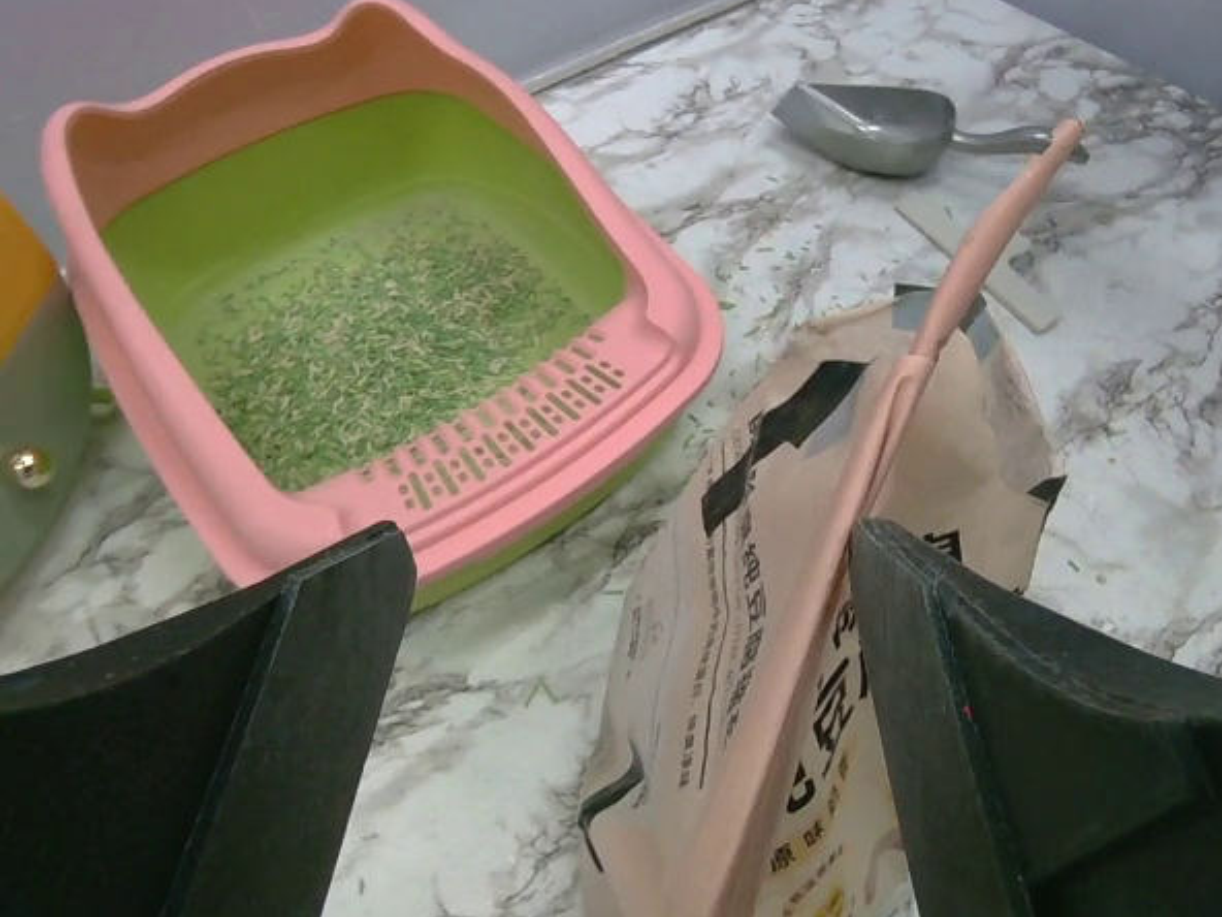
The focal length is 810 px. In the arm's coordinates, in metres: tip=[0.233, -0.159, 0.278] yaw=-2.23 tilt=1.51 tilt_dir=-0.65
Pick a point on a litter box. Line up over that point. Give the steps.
Litter box: pixel (368, 300)
Spot straight below the gripper: (662, 826)
Error right in the image ~ -0.192 m
Error up in the image ~ 0.312 m
Image right, in the arm's axes = (cos(yaw), sin(yaw)) = (cos(-2.23), sin(-2.23)) = (-0.612, -0.790)
Image up, in the arm's axes = (-sin(yaw), cos(yaw)) = (0.790, -0.612)
Move = error right * image right + error up * image up = -0.192 * (-0.612, -0.790) + 0.312 * (0.790, -0.612) = (0.364, -0.039) m
New position = tip + move = (0.233, -0.159) + (0.364, -0.039) = (0.597, -0.198) m
Length of the move = sqrt(0.364**2 + (-0.039)**2) = 0.366 m
Lined up before moving (within 0.02 m)? 0.366 >= 0.02, so no
